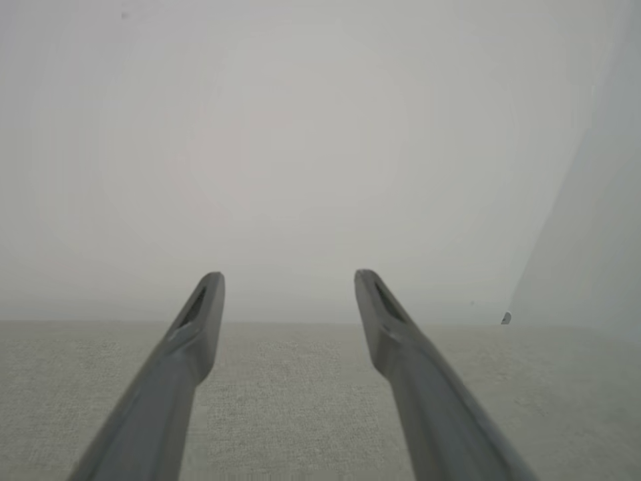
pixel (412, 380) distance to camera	2.7 inches
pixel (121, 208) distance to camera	17.1 inches
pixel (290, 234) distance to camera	20.7 inches
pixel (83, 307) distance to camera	18.2 inches
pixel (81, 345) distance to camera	12.3 inches
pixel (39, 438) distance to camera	8.4 inches
